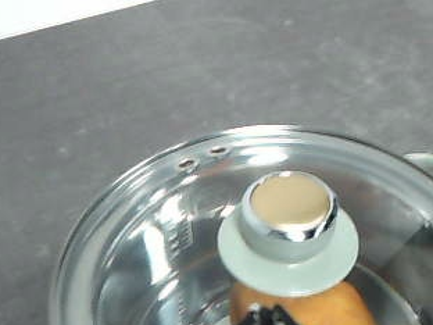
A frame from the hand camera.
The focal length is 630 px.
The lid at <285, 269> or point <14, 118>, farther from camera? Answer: Point <14, 118>.
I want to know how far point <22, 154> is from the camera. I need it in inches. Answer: 24.7 inches.
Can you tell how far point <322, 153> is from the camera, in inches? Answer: 16.1 inches.
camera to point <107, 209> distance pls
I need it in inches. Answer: 14.8 inches.
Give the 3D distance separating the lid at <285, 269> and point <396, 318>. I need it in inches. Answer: 5.7 inches.
